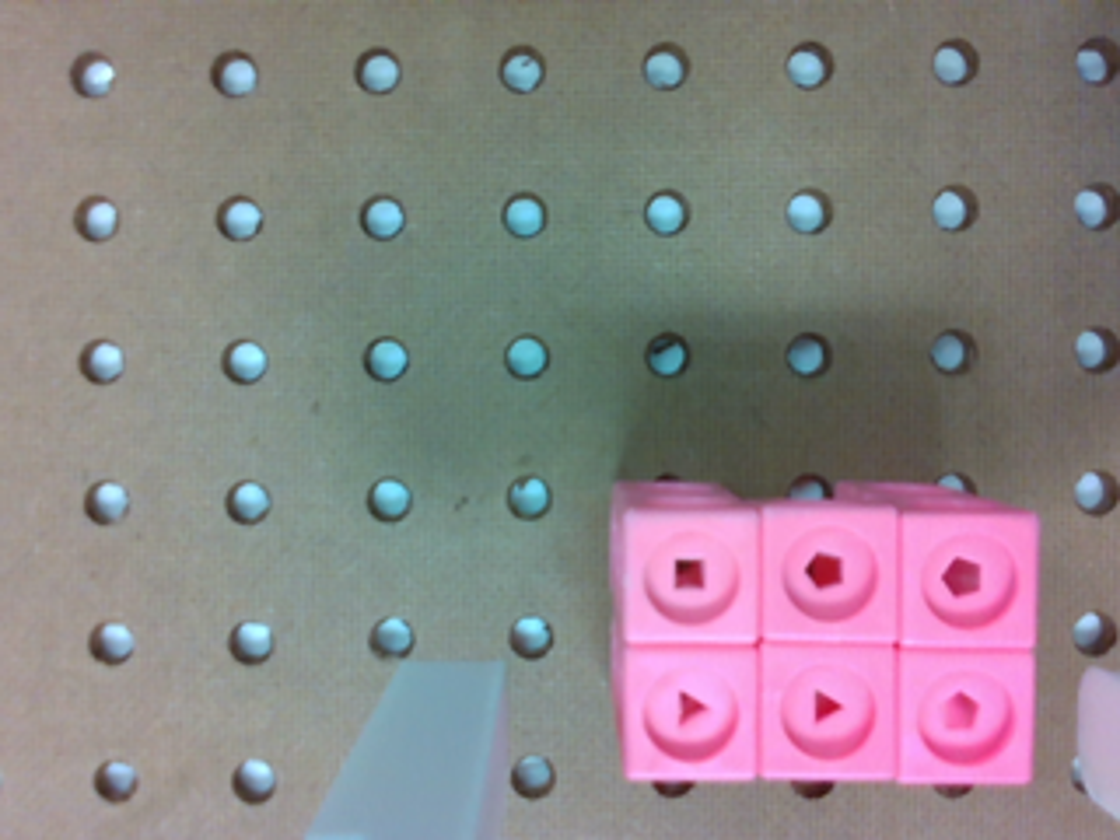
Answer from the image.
Prompt: How far back from the lens is the pink block located at (967, 701) (inches)?
Response: 6.2 inches

Prompt: Looking at the pink block located at (967, 701), how wide is it (inches)?
Response: 0.7 inches

